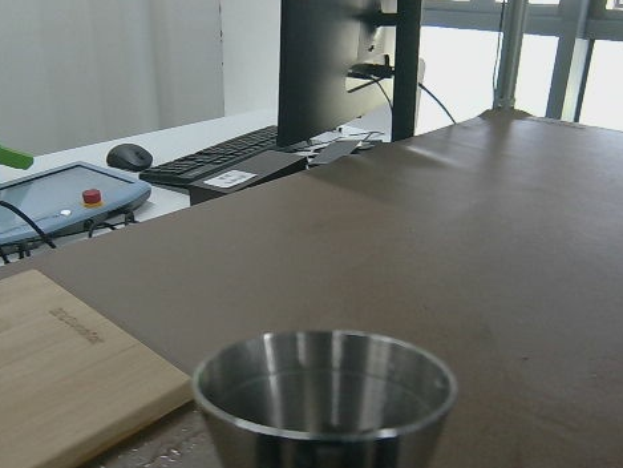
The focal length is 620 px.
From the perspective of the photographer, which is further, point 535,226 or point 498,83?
point 498,83

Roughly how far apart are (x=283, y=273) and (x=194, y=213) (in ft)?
0.623

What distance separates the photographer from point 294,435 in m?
0.092

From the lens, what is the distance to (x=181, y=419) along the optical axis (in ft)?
1.325

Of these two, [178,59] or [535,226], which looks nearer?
[535,226]

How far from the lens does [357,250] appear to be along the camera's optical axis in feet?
2.154

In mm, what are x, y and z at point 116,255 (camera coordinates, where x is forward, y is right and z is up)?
(632, -204, -23)

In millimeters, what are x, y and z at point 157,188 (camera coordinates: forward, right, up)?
(1114, -281, 84)

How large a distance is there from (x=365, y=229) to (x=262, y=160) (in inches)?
16.20

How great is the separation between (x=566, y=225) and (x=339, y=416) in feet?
2.188

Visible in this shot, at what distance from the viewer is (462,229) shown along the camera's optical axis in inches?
28.16

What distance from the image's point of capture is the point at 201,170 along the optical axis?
1132 millimetres

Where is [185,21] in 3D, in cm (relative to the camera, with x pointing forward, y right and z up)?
(234.7, -47.9, 80.3)

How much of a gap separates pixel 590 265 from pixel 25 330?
529 millimetres

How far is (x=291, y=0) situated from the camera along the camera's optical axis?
0.827 m

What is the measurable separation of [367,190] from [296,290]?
290 mm

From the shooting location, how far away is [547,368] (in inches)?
18.53

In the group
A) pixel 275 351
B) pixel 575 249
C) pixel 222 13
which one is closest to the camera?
pixel 275 351

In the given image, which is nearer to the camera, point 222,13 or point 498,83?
point 498,83

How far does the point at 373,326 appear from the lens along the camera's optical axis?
51.9cm

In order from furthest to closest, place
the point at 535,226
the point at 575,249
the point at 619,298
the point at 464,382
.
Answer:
the point at 535,226 > the point at 575,249 > the point at 619,298 > the point at 464,382

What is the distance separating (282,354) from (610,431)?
35.6 centimetres

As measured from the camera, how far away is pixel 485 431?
1.328ft
